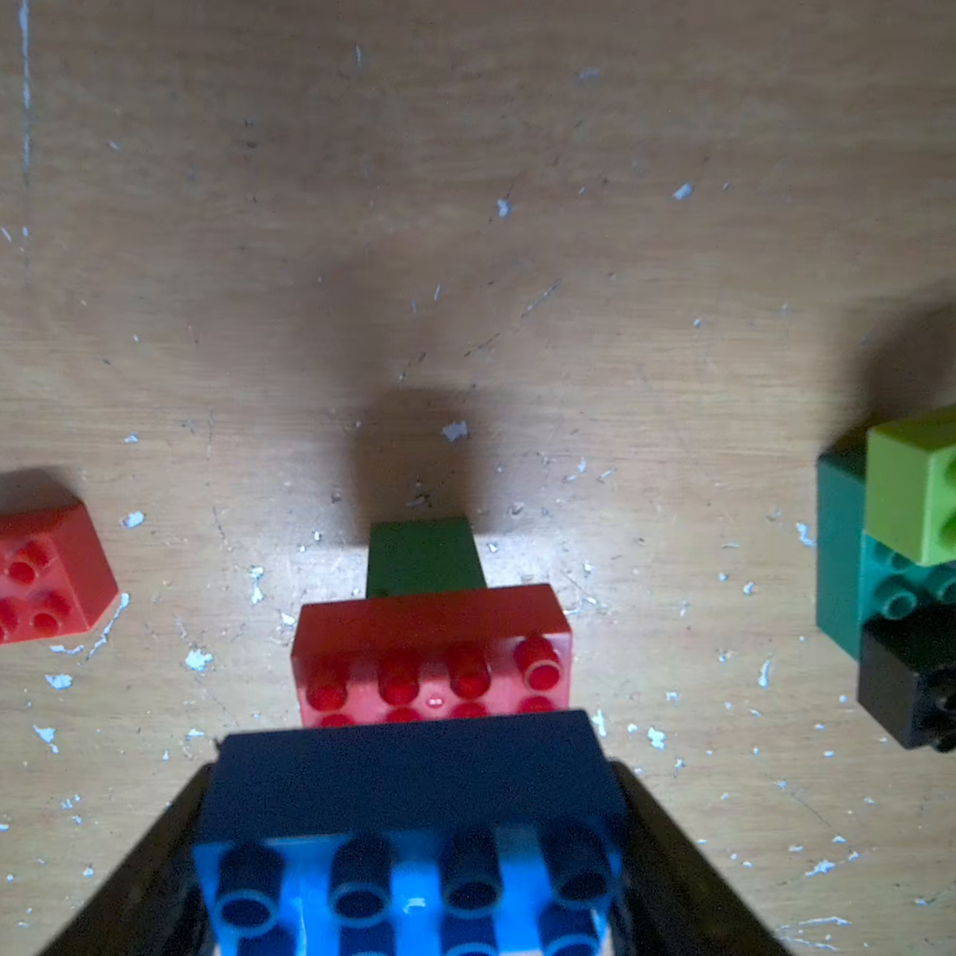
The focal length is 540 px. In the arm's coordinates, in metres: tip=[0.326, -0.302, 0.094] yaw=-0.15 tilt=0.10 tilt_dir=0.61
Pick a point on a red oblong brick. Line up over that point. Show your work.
Red oblong brick: at (433, 654)
Where the gripper would land: (394, 702)
Offset right in the image ≈ 0.009 m
Offset up in the image ≈ 0.007 m
Image right, in the arm's axes = (cos(yaw), sin(yaw)) = (cos(-0.15), sin(-0.15)) = (0.989, -0.149)
Image up, in the arm's axes = (-sin(yaw), cos(yaw)) = (0.149, 0.989)
Move = offset right × image right + offset up × image up = 0.009 × (0.989, -0.149) + 0.007 × (0.149, 0.989) = (0.010, 0.006) m
Target = tip + move = (0.326, -0.302) + (0.010, 0.006) = (0.336, -0.296) m
Distance to move = √(0.010² + 0.006²) = 0.012 m
Lined up to begin with (within 0.02 m)? 0.012 < 0.02, so yes
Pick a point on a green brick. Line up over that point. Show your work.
Green brick: at (421, 554)
Where the gripper would land: (394, 702)
Offset right in the image ≈ 0.011 m
Offset up in the image ≈ 0.007 m
Image right, in the arm's axes = (cos(yaw), sin(yaw)) = (cos(-0.15), sin(-0.15)) = (0.989, -0.149)
Image up, in the arm's axes = (-sin(yaw), cos(yaw)) = (0.149, 0.989)
Move = offset right × image right + offset up × image up = 0.011 × (0.989, -0.149) + 0.007 × (0.149, 0.989) = (0.012, 0.005) m
Target = tip + move = (0.326, -0.302) + (0.012, 0.005) = (0.338, -0.297) m
Distance to move = √(0.012² + 0.005²) = 0.013 m
Lined up to begin with (within 0.02 m)? 0.013 < 0.02, so yes
